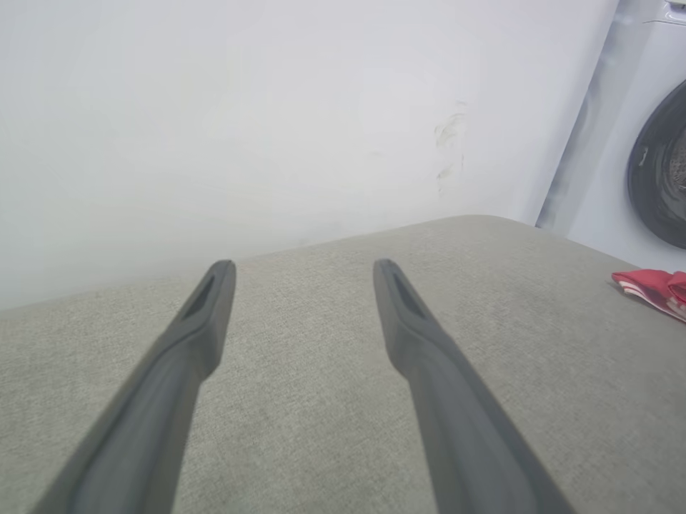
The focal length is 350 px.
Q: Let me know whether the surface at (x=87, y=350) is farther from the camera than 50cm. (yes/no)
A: No
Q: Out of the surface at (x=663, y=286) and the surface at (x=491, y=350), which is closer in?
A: The surface at (x=491, y=350) is closer to the camera.
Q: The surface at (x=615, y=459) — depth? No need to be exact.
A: Depth: 21cm.
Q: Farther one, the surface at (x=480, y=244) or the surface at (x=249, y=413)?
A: My answer is the surface at (x=480, y=244).
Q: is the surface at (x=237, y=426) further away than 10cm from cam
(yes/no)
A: Yes
